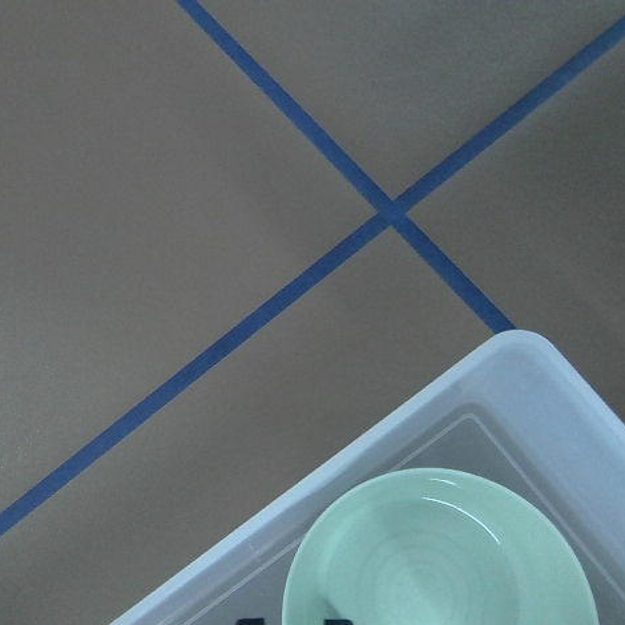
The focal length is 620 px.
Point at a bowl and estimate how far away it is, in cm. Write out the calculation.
Pixel: (428, 552)
Opposite edges: (297, 553), (573, 553)
Size in pixels = 573 − 297 = 276 px
Real size ≈ 11.5 cm
Depth = focal length × real size ÷ size in pixels = 620 × 11.5 ÷ 276 = 25.8 cm
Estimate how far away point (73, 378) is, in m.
0.346
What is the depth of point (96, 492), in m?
0.328
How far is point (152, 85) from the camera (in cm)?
38.6
